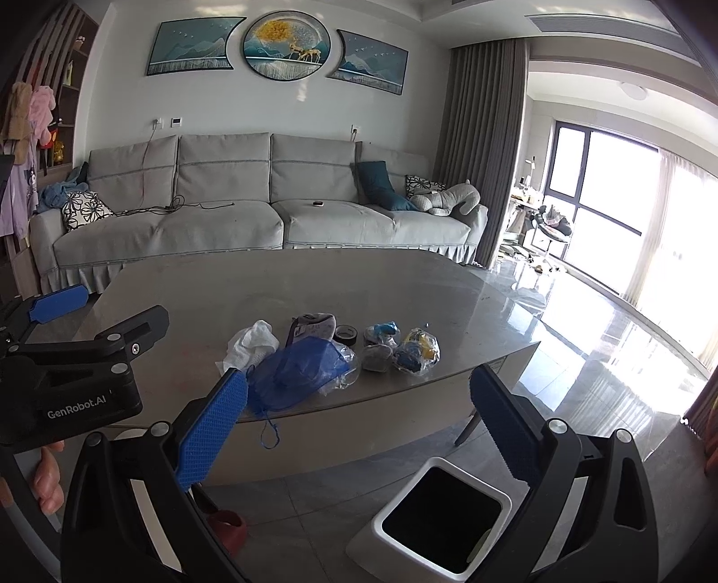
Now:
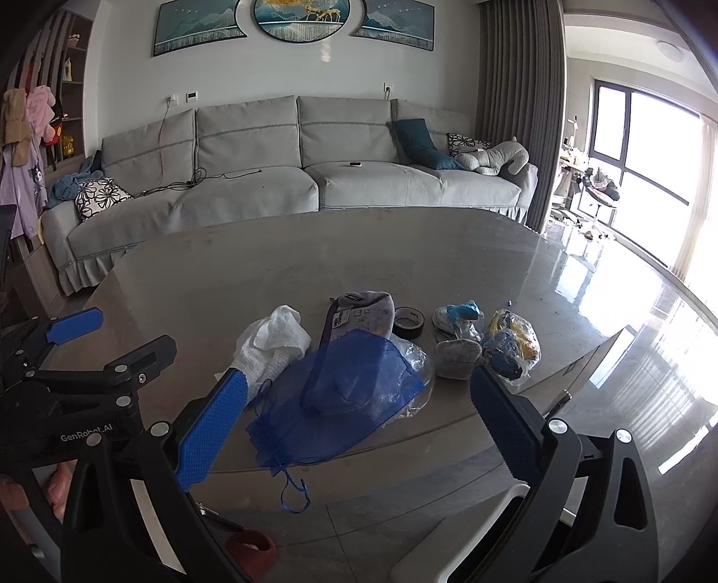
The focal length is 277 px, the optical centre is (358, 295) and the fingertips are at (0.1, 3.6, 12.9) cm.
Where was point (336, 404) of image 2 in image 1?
[296, 376]
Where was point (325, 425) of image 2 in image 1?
[288, 391]
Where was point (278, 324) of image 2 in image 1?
[258, 332]
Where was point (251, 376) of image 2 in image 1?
[241, 364]
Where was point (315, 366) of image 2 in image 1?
[283, 357]
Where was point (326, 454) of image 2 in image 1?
[290, 404]
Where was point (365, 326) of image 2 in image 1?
[315, 335]
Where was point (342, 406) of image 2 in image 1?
[299, 378]
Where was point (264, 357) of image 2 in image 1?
[249, 352]
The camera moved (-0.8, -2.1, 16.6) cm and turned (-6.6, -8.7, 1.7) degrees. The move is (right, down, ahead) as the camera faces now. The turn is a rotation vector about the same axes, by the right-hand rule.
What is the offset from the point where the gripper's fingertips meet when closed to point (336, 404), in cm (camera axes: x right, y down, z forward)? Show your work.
Match in image 1: (296, 376)
Lens distortion: small
Corrected for the turn = (296, 376) rotated by (6.6, 8.7, -1.7) degrees = (342, 342)
Parallax in y = 342 − 404 = -62 px
Pixels from centre = 342 − 295 = 47 px
Depth = (focal length × move down − pixels from centre × move ahead) ÷ parallax = (277 × (-2.1) − 47 × 16.6) ÷ (-62) = (-581.7 − 780.2) ÷ (-62) = -1361.9 ÷ (-62) = 22.0 cm
Right of the camera ≈ -1.9 cm
Down from the camera ≈ 9.2 cm
From the fingertips = (right, down, depth) − fingertips = (-1.9, 9.2, 22.0) − (0.1, 3.6, 12.9) = (-2.0, 5.6, 9.1) cm
Would the fingertips close on that exact spot? no
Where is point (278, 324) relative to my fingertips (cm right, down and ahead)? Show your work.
Match in image 1: (258, 332)
Lens distortion: too large to triangulate
Depth ≈ 31.6 cm
Right of the camera ≈ -9.5 cm
Down from the camera ≈ 3.4 cm
From the fingertips = (right, down, depth) − fingertips = (-9.5, 3.4, 31.6) − (0.1, 3.6, 12.9) = (-9.6, -0.2, 18.7) cm
Would the fingertips close on that exact spot? no
